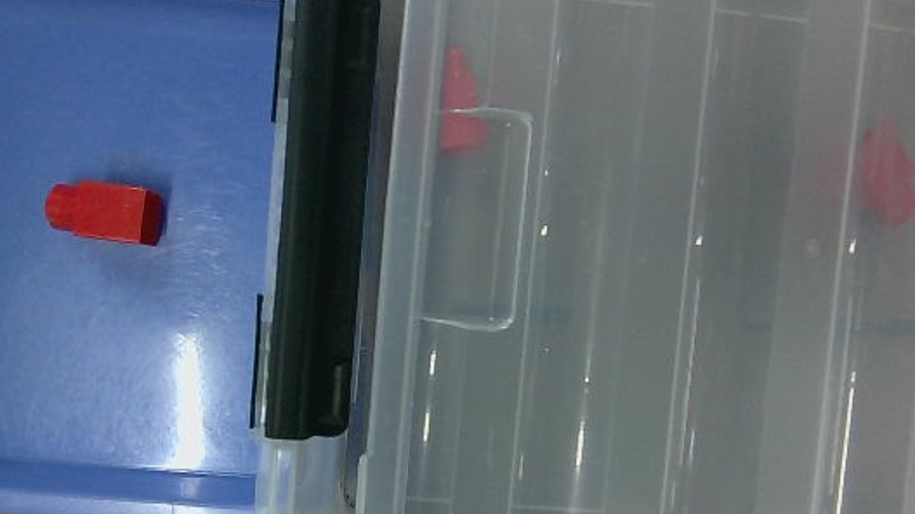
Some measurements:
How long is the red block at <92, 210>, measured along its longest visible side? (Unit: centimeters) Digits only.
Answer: 6.3
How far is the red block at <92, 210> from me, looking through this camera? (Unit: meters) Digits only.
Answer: 0.445
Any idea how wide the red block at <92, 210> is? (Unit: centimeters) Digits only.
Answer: 3.1
